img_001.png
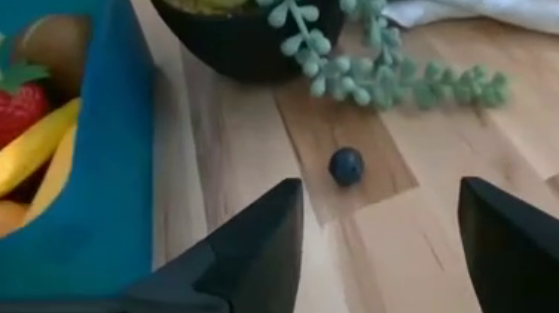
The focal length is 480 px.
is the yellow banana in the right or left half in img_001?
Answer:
left
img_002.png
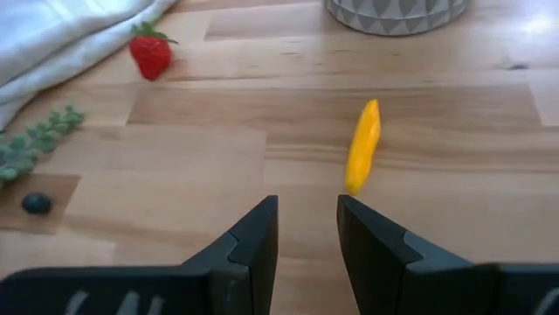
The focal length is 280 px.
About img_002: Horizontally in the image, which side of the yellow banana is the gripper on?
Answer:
left
